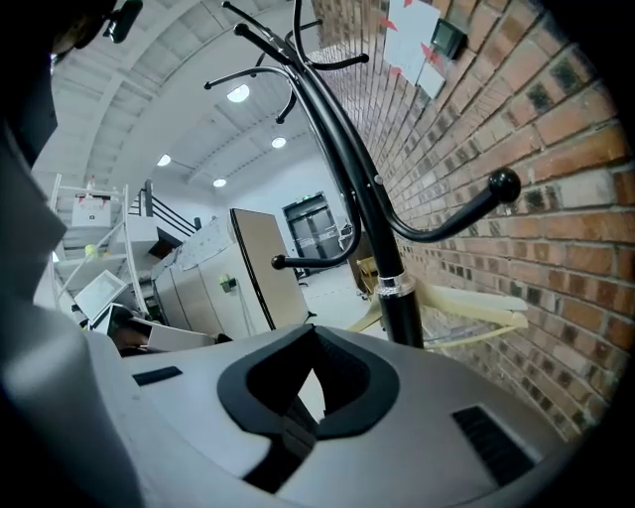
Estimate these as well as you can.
If I'm looking through this camera, how far away is point (204,246)?
1.57 m

Work out how far the rack pole located at (397,298) is from the camera's viewpoint.
0.15 m

Report the depth value at point (205,328).
1.78 m

Quick one: point (407,200) nearer the lens than point (209,190)? Yes or no?
Yes

